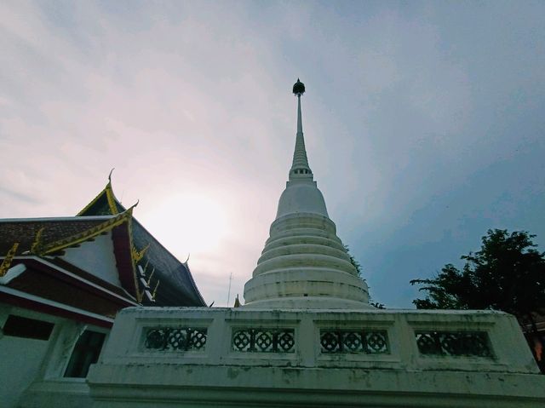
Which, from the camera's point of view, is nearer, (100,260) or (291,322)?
(291,322)

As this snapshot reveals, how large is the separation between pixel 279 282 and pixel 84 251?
20.3ft

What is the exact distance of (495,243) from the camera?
1509 cm

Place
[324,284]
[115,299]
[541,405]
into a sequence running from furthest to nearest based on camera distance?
[115,299], [324,284], [541,405]

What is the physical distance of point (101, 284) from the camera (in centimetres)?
805

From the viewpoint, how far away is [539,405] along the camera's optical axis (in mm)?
2805

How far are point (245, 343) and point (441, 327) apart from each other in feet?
7.21

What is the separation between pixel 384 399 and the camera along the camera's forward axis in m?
2.91

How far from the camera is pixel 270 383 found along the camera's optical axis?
2.99 m

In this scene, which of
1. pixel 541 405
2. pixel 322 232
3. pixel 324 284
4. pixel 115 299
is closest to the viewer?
pixel 541 405

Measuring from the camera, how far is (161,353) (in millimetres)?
3379

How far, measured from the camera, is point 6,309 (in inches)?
236

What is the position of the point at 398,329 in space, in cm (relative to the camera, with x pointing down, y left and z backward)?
(140, -140, -331)

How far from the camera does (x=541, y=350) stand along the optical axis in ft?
50.3

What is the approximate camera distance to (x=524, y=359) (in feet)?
10.0

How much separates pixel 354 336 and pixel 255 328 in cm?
113

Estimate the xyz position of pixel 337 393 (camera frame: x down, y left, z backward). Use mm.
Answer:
(1887, -647, -2955)

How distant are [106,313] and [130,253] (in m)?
2.02

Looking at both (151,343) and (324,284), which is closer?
(151,343)

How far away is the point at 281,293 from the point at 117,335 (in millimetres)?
2532

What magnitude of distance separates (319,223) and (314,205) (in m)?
0.68

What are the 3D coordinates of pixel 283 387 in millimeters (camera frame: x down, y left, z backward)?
(1827, -115, -2967)

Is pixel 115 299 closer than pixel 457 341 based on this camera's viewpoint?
No
